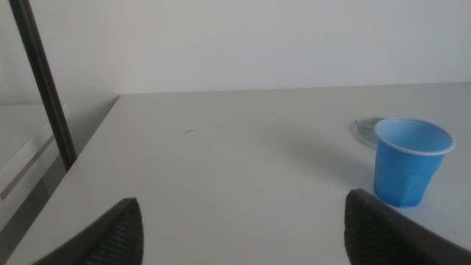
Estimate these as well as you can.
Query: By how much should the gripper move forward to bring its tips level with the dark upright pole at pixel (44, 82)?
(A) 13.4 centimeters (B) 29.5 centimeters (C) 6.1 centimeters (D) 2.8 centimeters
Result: B
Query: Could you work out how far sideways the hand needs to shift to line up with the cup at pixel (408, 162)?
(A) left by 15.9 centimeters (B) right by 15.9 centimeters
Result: B
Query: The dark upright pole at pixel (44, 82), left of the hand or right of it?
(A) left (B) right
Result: A
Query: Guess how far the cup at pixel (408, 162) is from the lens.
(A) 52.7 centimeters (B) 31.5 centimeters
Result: B
